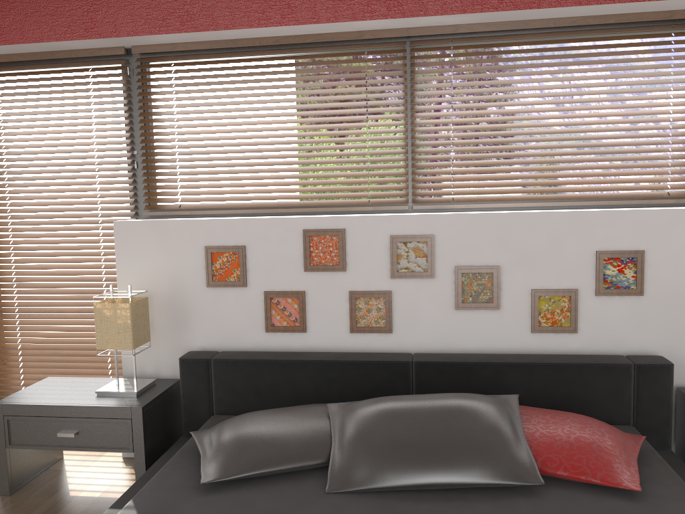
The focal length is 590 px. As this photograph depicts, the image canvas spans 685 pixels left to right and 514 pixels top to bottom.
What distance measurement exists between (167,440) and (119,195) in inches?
52.0

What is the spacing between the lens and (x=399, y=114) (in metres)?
2.96

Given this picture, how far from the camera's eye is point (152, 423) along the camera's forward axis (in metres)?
2.60

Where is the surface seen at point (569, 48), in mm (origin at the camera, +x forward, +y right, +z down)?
(2815, 1078, -989)

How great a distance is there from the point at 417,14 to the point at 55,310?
248 cm

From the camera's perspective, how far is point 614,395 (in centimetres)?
249

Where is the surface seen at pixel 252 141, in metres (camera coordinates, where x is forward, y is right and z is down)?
(3.08, -0.47, -0.60)

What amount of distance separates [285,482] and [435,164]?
1669 mm

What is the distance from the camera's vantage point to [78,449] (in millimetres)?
2574

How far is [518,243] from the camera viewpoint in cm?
267

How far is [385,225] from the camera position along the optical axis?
108 inches

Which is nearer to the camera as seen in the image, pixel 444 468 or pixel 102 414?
pixel 444 468

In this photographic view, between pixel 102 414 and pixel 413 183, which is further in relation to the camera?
pixel 413 183

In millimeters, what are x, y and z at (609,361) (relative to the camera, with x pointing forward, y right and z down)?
(2503, 1125, 439)

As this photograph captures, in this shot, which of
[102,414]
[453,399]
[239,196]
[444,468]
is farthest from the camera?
[239,196]

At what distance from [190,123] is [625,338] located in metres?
2.39

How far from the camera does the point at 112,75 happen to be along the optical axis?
3.14m

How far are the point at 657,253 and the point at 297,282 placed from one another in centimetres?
161

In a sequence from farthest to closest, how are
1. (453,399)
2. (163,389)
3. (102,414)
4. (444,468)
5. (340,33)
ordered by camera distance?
1. (340,33)
2. (163,389)
3. (102,414)
4. (453,399)
5. (444,468)

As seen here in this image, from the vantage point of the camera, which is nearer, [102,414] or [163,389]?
[102,414]

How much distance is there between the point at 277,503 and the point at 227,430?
400 mm

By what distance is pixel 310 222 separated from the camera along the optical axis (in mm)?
2784

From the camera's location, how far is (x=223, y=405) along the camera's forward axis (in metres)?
2.74
